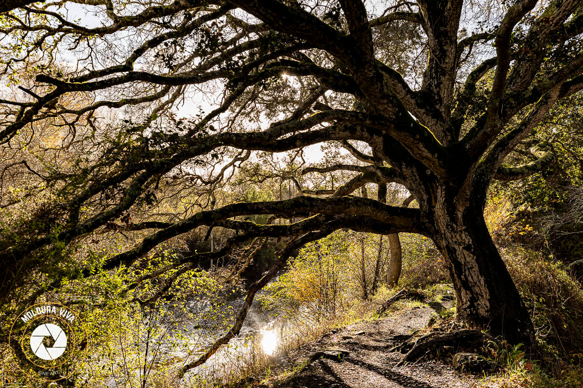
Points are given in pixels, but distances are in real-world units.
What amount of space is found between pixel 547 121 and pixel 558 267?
3.79 m

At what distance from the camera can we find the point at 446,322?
5438 mm

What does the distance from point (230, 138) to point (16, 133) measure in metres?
3.02

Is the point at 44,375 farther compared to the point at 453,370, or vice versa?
the point at 453,370

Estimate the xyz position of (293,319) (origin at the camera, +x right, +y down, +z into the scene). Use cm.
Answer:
(6, 482, 1060)

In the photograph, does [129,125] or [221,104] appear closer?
[129,125]

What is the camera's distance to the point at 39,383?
2584 millimetres

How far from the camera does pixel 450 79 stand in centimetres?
486

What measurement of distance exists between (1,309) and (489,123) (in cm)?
572

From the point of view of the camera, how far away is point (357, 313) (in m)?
9.32

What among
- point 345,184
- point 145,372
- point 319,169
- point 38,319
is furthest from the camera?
point 319,169

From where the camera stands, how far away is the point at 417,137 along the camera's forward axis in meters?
3.78

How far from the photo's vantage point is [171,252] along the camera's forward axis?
5238 millimetres

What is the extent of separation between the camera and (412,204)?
58.0ft

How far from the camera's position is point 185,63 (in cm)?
560

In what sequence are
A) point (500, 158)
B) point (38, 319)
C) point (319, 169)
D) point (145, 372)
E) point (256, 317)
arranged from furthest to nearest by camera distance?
1. point (256, 317)
2. point (319, 169)
3. point (500, 158)
4. point (145, 372)
5. point (38, 319)

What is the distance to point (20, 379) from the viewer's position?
8.41 ft

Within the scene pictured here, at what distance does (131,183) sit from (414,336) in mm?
5717

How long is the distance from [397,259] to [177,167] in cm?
1012

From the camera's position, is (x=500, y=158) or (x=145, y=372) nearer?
(x=145, y=372)

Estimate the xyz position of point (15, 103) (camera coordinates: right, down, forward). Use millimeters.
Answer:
(-3624, -1191, 3646)

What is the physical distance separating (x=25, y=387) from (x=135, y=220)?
4.19 meters

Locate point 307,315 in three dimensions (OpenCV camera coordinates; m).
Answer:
(0.58, 4.35, 9.95)
